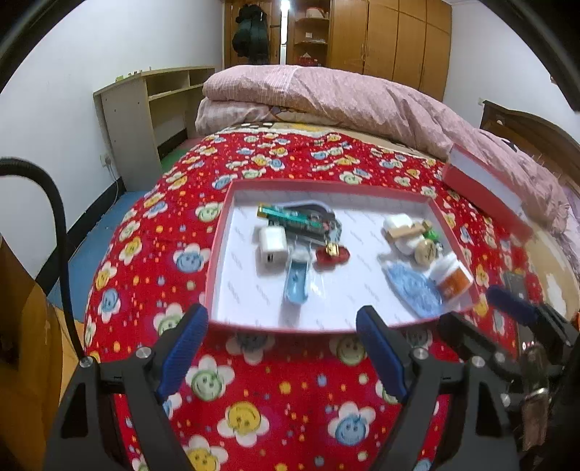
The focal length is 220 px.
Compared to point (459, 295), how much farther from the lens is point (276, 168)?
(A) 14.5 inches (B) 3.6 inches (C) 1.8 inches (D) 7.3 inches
D
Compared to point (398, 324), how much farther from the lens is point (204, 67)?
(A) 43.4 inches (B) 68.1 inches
A
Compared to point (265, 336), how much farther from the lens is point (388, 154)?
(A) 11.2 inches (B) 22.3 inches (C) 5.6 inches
A
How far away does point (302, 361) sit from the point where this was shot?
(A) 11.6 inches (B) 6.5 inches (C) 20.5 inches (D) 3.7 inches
B
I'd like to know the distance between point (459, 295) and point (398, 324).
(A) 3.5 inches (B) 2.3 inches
A
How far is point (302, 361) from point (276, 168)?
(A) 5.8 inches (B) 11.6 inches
B
